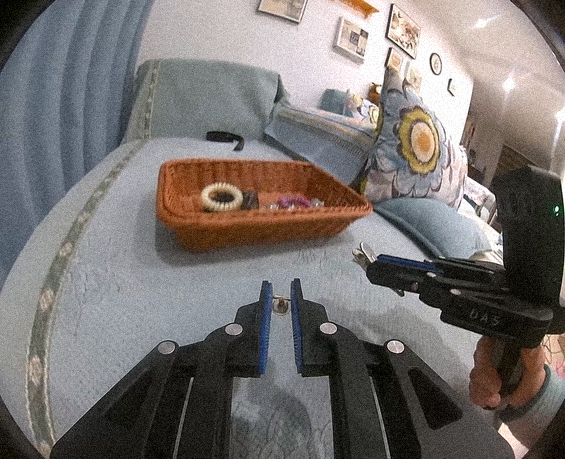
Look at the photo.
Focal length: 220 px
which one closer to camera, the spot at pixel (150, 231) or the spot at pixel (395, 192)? The spot at pixel (150, 231).
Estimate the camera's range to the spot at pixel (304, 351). 0.070 m.
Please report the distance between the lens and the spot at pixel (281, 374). 0.143 m.
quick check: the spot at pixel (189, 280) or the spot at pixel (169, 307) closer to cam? The spot at pixel (169, 307).
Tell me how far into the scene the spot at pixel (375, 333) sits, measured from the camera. 0.190 m.
